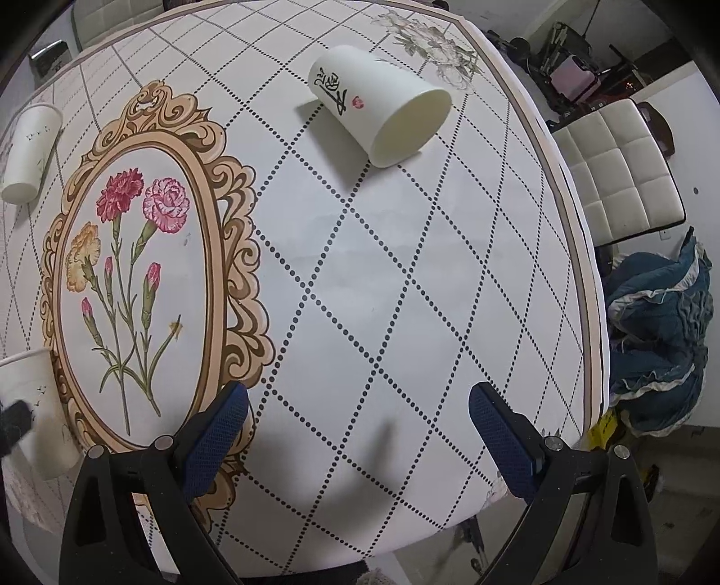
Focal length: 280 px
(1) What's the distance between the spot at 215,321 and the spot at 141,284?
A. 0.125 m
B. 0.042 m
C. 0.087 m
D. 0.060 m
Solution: D
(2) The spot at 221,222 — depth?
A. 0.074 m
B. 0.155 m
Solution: B
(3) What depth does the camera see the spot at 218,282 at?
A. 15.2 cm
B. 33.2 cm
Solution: A
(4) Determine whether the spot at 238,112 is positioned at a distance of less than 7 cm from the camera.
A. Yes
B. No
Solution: B
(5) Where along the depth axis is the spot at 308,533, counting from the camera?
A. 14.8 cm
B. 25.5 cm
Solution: A
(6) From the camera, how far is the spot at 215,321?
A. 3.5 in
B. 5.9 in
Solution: B
